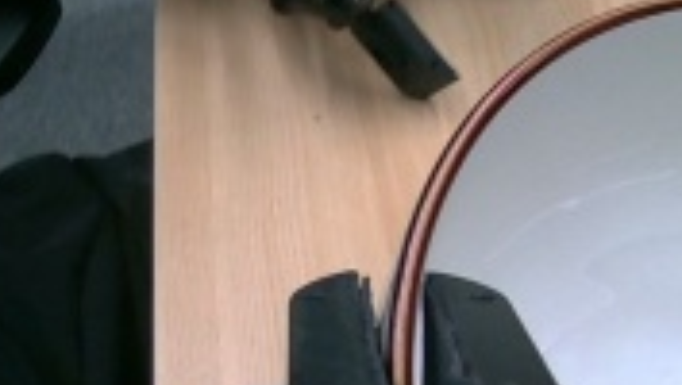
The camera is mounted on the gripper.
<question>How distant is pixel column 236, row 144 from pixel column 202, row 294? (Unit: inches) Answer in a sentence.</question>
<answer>Pixel column 202, row 294 and pixel column 236, row 144 are 2.9 inches apart.</answer>
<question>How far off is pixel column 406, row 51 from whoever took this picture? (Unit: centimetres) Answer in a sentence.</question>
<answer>Relative to the camera, pixel column 406, row 51 sits at a depth of 31.7 centimetres.</answer>
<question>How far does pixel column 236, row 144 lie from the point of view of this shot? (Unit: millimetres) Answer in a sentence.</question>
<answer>The camera is separated from pixel column 236, row 144 by 334 millimetres.</answer>
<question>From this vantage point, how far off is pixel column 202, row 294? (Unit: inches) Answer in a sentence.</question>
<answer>Pixel column 202, row 294 sits 11.2 inches from the camera.</answer>
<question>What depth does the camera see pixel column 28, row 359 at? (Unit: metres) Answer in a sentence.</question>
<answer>From the viewpoint of this photo, pixel column 28, row 359 is 0.298 metres away.</answer>
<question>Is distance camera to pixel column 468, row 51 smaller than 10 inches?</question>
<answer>Nope.</answer>
